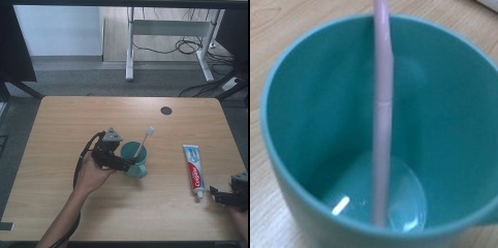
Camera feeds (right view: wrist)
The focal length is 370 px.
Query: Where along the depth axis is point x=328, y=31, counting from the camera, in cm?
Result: Point x=328, y=31 sits about 14.0 centimeters away.
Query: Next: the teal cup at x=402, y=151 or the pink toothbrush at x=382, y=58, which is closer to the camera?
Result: The pink toothbrush is closer.
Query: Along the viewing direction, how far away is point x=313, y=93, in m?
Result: It's about 0.159 meters away.
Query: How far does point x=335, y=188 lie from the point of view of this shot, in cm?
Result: The depth is 20.4 centimeters.
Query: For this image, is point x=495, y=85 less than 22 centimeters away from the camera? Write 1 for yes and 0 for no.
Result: 1
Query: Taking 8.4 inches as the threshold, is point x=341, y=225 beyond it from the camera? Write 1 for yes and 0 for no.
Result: 0
